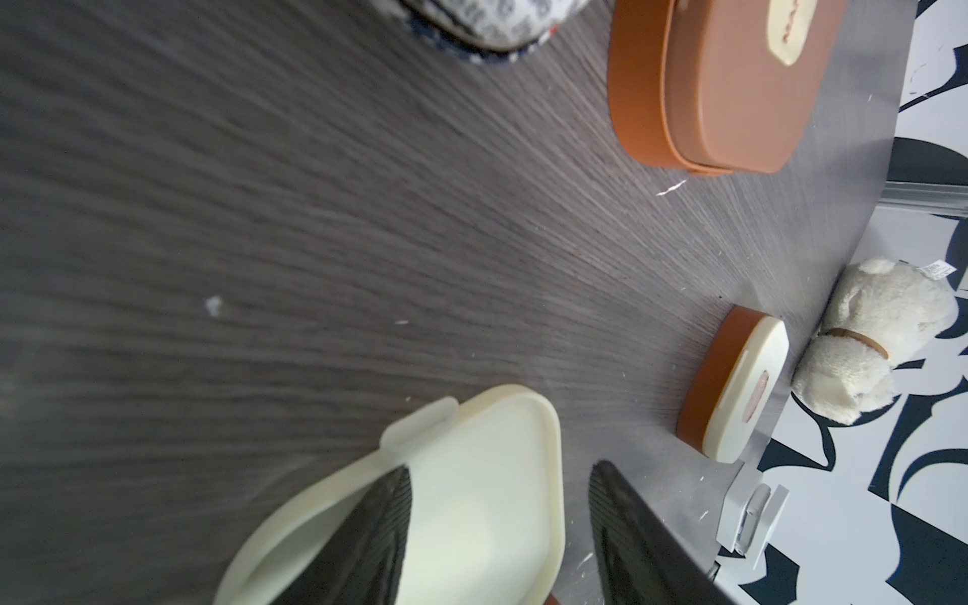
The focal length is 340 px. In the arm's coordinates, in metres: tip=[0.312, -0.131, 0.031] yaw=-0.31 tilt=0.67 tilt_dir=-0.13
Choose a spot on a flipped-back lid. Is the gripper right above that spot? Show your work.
Flipped-back lid: pixel (486, 523)
Going straight down, the gripper lands at: (459, 446)
Gap right in the picture ~ 0.011 m
Gap up in the picture ~ -0.040 m
Picture right, in the arm's axes = (cos(yaw), sin(yaw)) = (cos(-0.31), sin(-0.31)) = (0.952, -0.305)
Picture up, in the arm's axes = (-sin(yaw), cos(yaw)) = (0.305, 0.952)
Move = gap right * picture right + gap up * picture up = 0.011 * (0.952, -0.305) + (-0.040) * (0.305, 0.952) = (-0.002, -0.041) m
Goal = tip + move = (0.312, -0.131) + (-0.002, -0.041) = (0.310, -0.172) m
Distance to move = sqrt((-0.002)**2 + (-0.041)**2) = 0.041 m
Lined up (within 0.02 m)? 0.041 >= 0.02, so no
